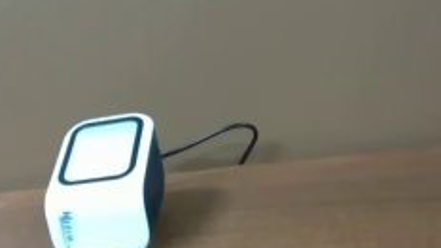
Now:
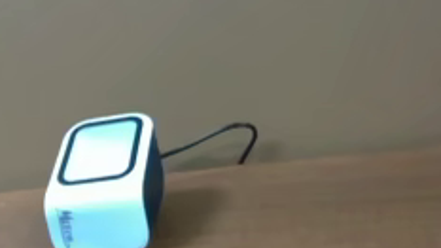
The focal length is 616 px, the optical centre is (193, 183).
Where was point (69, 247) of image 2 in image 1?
[69, 247]
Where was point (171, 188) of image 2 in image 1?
[171, 188]
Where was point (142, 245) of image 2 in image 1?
[143, 245]
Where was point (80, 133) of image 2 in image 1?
[80, 133]
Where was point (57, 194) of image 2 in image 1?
[58, 194]
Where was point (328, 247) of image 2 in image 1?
[328, 247]
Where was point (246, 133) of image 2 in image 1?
[247, 133]
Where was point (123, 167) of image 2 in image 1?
[124, 167]
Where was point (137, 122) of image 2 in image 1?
[137, 122]
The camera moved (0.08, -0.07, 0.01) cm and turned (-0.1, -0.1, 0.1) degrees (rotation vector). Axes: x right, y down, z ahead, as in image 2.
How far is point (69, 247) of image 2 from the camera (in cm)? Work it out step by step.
Match in image 1: (69, 247)
Lens distortion: small
Corrected for the turn = (69, 247) rotated by (0.1, 0.1, -0.1) degrees = (70, 246)
Parallax in x = 70 - 69 = 1 px, too small to triangulate
Depth ≈ 53.3 cm
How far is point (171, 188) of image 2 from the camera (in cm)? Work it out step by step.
Match in image 1: (171, 188)
Lens distortion: small
Corrected for the turn = (171, 188) rotated by (0.1, 0.1, -0.1) degrees = (172, 187)
Parallax in x = 172 - 171 = 1 px, too small to triangulate
Depth ≈ 63.6 cm
